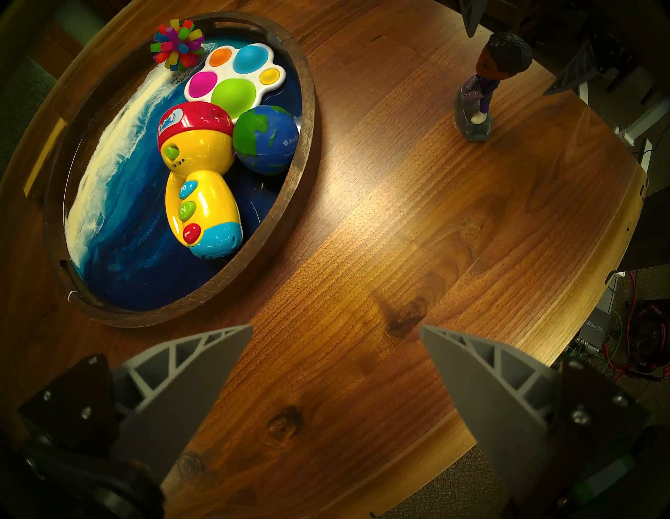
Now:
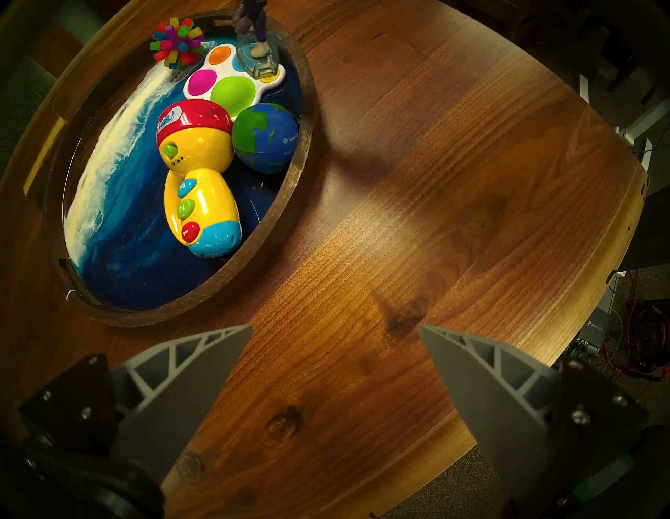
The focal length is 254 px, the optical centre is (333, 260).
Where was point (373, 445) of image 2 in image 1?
[373, 445]
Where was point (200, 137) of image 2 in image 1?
[201, 139]
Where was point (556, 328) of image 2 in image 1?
[555, 328]
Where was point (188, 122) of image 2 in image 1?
[189, 124]
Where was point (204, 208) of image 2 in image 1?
[205, 210]
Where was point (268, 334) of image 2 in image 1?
[269, 335]
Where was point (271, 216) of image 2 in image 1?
[272, 218]
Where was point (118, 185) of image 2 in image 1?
[119, 186]
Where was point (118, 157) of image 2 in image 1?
[119, 159]
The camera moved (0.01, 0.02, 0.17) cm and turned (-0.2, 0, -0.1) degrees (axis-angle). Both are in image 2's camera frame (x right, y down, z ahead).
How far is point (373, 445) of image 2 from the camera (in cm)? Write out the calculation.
Same point in image 1: (373, 445)
Lens distortion: too large to triangulate
Depth ≈ 23.4 cm
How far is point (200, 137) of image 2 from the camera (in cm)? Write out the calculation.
Same point in image 1: (201, 139)
Lens distortion: too large to triangulate
Depth ≈ 20.9 cm
